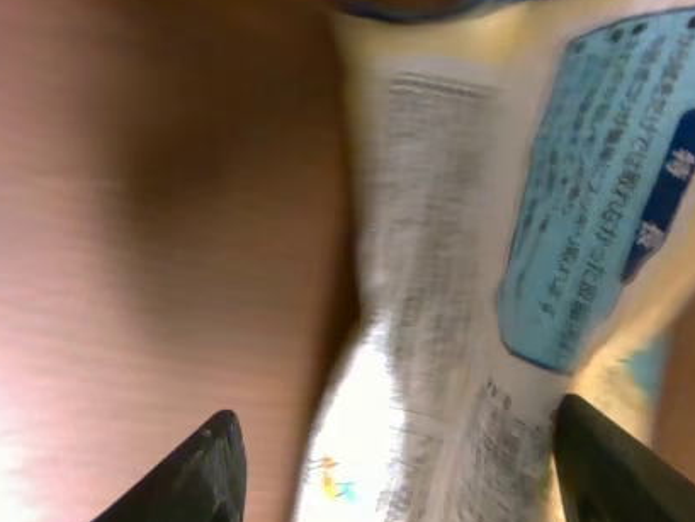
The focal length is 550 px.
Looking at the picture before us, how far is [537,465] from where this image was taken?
10.2 cm

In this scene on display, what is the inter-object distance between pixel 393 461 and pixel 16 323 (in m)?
0.12

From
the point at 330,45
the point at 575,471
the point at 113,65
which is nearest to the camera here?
the point at 575,471

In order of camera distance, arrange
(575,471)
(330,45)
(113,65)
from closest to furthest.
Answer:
(575,471), (113,65), (330,45)

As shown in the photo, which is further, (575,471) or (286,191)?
(286,191)

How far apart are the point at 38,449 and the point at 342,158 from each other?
0.364ft

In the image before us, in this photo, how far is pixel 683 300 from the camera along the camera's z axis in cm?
24.9

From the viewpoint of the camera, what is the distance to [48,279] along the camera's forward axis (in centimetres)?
13.8

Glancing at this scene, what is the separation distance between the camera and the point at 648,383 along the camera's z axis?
246mm

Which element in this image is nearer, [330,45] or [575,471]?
[575,471]

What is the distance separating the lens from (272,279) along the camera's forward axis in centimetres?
16.2

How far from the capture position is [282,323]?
0.543 feet

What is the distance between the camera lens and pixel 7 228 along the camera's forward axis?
0.436 ft

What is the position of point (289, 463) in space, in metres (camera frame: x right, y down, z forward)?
(-0.018, 0.063, 0.174)

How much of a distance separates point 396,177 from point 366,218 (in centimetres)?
1.6

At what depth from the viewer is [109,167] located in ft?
0.46

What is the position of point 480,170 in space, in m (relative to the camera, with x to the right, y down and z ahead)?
(0.037, -0.025, 0.152)

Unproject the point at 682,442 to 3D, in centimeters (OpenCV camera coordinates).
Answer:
(16.8, 9.1, 26.5)

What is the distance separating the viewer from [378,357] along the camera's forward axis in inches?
6.70

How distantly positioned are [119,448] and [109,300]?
0.04 metres

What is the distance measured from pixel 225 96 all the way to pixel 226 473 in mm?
99

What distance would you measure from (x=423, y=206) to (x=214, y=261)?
0.200 ft

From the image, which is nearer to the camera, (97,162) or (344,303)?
(97,162)
